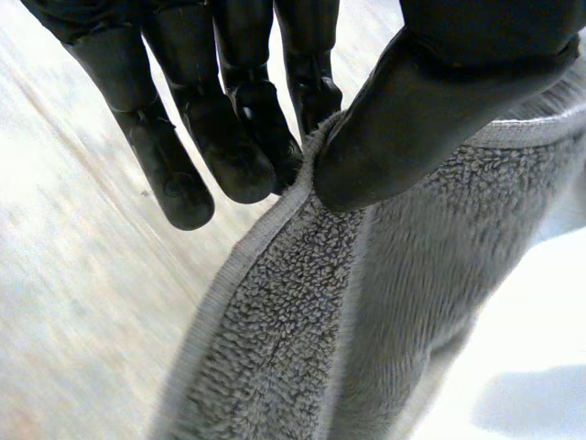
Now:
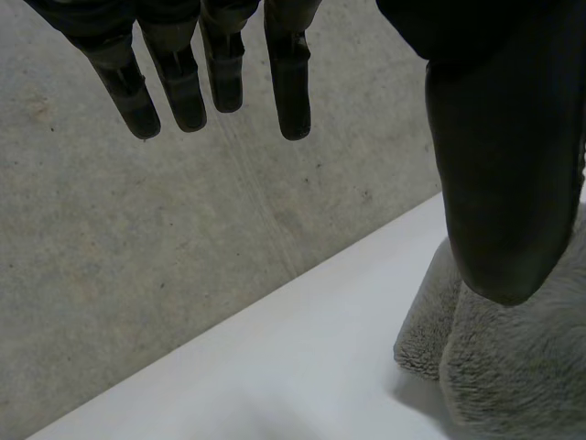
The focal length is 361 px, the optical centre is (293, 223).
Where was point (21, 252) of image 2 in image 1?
out of view
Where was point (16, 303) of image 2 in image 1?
out of view
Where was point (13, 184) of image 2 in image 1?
out of view
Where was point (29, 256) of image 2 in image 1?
out of view
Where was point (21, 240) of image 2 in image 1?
out of view
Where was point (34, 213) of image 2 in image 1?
out of view
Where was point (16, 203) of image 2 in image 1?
out of view
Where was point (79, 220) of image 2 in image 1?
out of view
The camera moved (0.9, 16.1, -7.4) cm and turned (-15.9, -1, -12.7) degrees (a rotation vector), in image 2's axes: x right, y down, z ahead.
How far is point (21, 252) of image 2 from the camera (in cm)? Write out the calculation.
In image 1: out of view, so can't triangulate
Estimated depth ≈ 50.4 cm
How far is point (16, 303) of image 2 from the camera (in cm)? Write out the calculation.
In image 1: out of view, so can't triangulate
Estimated depth ≈ 49.8 cm
